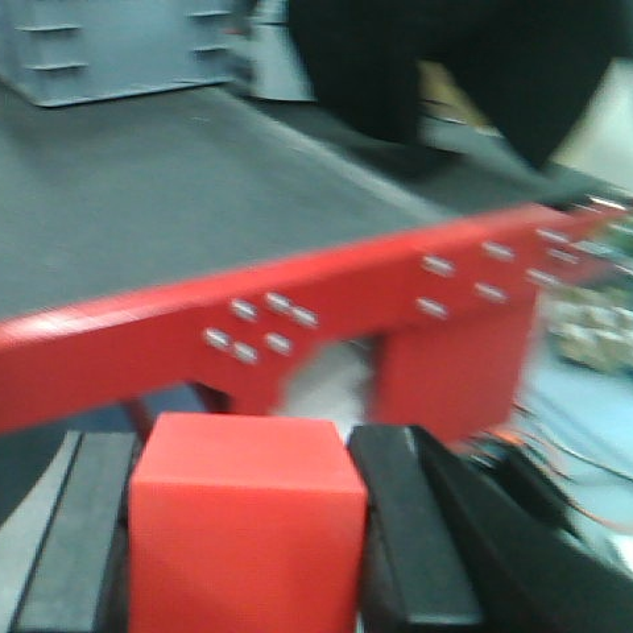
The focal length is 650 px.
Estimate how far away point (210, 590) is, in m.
0.093
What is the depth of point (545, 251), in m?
0.766
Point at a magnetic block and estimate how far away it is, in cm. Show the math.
Pixel: (247, 528)
Endpoints: (129, 523), (364, 523)
Apparent span = 364 − 129 = 235 px
True span ≈ 3.3 cm
Distance from the camera = focal length × true span / apparent span = 650 × 3.3 / 235 = 9.1 cm
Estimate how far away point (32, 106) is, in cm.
127.8
